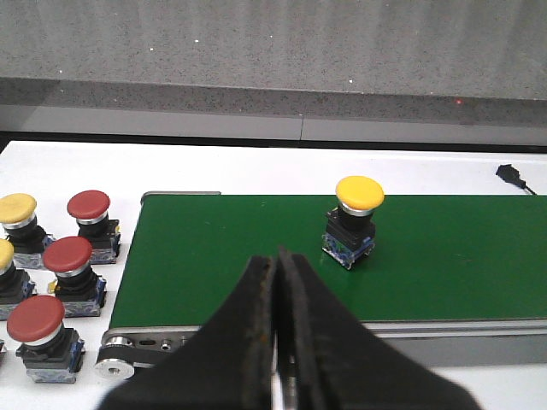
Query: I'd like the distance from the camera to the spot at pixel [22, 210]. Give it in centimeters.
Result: Roughly 38.9 centimeters.
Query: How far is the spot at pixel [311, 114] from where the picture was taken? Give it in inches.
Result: Roughly 23.3 inches.
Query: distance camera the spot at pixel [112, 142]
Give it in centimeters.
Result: Roughly 61.4 centimeters.
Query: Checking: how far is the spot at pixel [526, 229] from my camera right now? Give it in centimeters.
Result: Roughly 41.5 centimeters.
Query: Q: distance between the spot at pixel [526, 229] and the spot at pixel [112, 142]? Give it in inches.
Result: Roughly 21.0 inches.
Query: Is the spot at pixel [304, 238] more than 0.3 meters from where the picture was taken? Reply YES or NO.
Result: YES.
